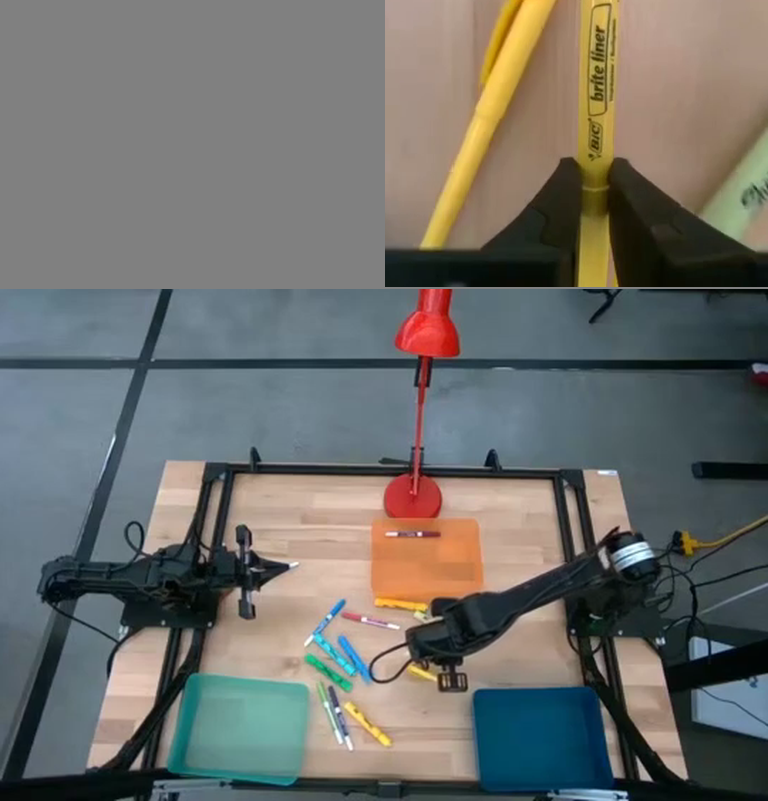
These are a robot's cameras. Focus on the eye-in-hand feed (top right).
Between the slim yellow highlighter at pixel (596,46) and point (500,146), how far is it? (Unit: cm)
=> It comes to 8.0 cm.
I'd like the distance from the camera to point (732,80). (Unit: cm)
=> Close to 14.8 cm.
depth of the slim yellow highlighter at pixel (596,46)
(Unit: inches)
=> I'd estimate 3.6 in.
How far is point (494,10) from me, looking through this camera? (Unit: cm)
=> Its depth is about 14.2 cm.
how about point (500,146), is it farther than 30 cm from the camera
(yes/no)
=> No
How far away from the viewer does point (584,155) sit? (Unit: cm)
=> Roughly 10.0 cm.
